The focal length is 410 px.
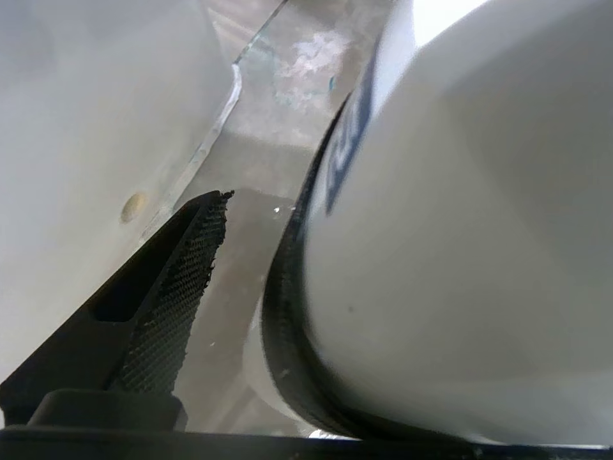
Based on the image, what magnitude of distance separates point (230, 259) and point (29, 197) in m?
0.112

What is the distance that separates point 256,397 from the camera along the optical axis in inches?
9.13

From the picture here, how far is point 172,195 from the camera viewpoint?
27.3 cm

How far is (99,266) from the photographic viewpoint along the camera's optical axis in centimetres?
23.5

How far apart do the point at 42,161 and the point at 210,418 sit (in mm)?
149

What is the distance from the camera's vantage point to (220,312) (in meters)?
0.247

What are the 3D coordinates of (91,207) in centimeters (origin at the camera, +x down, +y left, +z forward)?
(-1.1, 10.6, 21.4)

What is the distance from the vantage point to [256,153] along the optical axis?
0.968 ft

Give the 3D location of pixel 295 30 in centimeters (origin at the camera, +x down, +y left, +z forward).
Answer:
(-16.9, 0.8, 35.0)

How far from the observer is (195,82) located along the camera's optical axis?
258 mm

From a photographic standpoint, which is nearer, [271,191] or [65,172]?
[65,172]

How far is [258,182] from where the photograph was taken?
0.286m

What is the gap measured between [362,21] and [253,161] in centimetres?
18.5

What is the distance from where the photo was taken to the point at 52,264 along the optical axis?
20.4 centimetres

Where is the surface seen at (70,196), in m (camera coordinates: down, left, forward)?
(-0.015, 0.108, 0.198)

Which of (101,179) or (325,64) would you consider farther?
(325,64)

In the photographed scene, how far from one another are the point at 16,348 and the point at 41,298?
27 mm

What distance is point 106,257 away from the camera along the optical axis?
0.239 m

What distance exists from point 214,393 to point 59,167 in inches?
5.38

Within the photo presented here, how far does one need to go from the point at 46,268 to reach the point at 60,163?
0.171 ft
